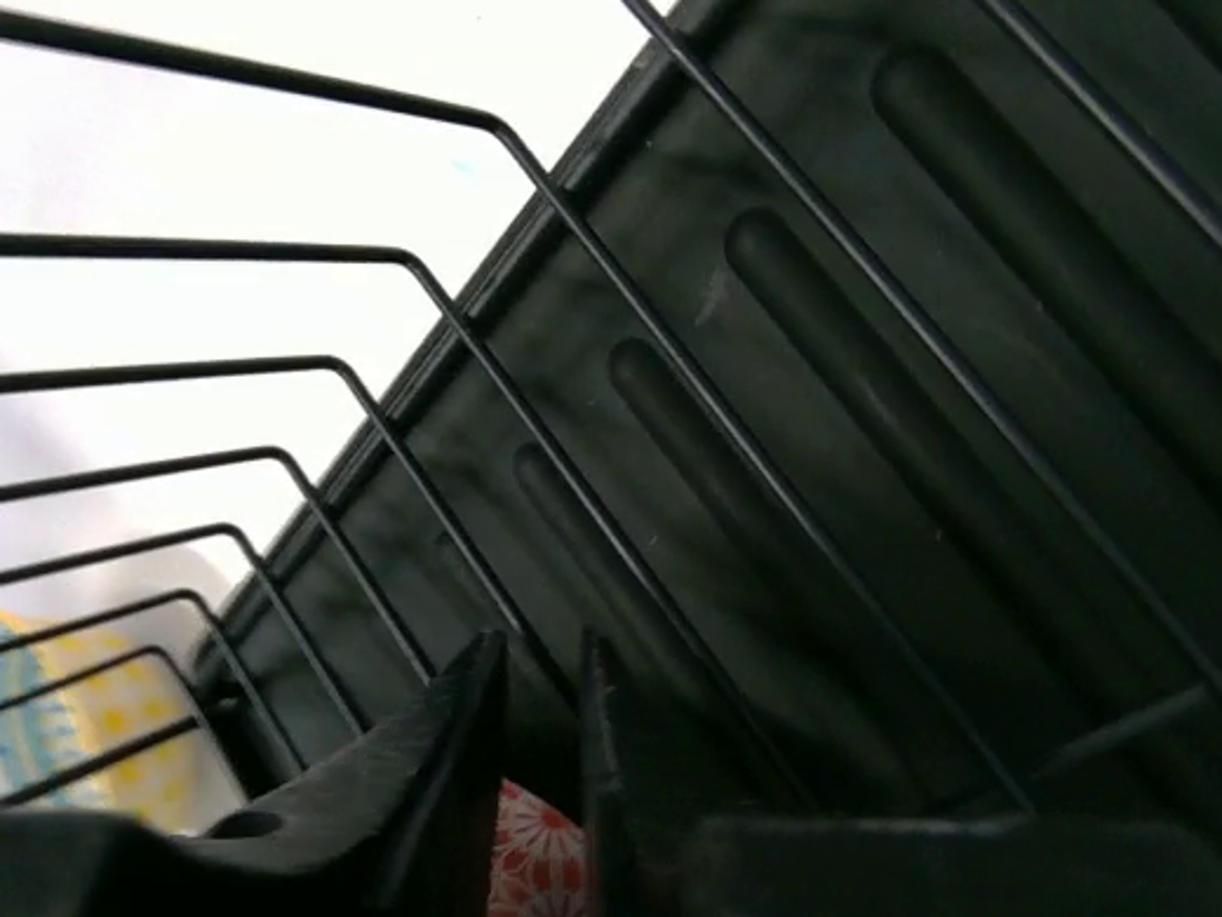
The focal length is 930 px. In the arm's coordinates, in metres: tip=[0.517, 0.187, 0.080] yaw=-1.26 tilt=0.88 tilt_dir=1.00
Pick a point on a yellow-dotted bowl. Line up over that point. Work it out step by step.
Yellow-dotted bowl: pixel (81, 720)
Where the gripper would land: (618, 621)
Error right in the image ≈ -0.245 m
Error up in the image ≈ -0.090 m
Image right, in the arm's axes = (cos(yaw), sin(yaw)) = (cos(-1.26), sin(-1.26)) = (0.306, -0.952)
Image up, in the arm's axes = (-sin(yaw), cos(yaw)) = (0.952, 0.306)
Move = error right × image right + error up × image up = -0.245 × (0.306, -0.952) + (-0.090) × (0.952, 0.306) = (-0.161, 0.206) m
Target = tip + move = (0.517, 0.187) + (-0.161, 0.206) = (0.356, 0.393) m
Length of the move = √((-0.161)² + 0.206²) = 0.261 m
Lined up already (within 0.02 m)? 0.261 ≥ 0.02, so no
